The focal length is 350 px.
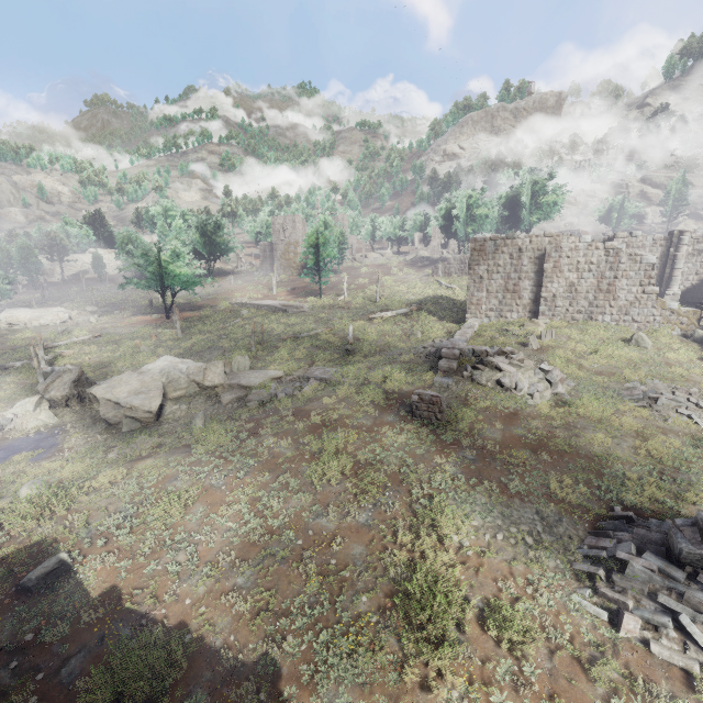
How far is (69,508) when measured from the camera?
1054 cm

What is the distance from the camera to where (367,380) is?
18.5m

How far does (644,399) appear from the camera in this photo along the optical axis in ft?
50.0

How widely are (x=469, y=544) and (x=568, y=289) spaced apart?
70.1ft

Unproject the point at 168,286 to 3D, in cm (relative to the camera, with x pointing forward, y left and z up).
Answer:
(4475, 2328, 832)

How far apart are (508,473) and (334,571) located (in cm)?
648

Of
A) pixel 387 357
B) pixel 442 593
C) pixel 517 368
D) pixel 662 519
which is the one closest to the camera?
pixel 442 593

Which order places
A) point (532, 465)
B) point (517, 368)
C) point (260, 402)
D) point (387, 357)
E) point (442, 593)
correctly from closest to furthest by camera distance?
point (442, 593), point (532, 465), point (517, 368), point (260, 402), point (387, 357)

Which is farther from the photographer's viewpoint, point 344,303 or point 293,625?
point 344,303

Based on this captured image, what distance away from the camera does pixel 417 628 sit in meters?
7.54

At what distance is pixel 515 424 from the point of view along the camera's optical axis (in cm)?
1388

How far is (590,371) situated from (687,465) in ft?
21.2

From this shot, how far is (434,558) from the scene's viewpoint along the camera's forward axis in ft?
29.3

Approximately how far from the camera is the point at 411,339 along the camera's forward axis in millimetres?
26156

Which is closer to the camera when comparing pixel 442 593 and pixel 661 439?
pixel 442 593

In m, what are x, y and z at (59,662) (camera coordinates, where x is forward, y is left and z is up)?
(7.20, 5.98, -6.38)

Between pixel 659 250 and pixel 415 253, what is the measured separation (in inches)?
2118

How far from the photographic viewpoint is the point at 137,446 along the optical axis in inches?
549

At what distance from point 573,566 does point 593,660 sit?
6.79 ft

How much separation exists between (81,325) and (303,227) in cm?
4336

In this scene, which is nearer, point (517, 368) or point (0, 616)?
point (0, 616)

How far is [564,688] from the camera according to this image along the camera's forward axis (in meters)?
6.54

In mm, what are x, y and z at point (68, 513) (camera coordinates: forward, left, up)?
(10305, 8292, -4750)
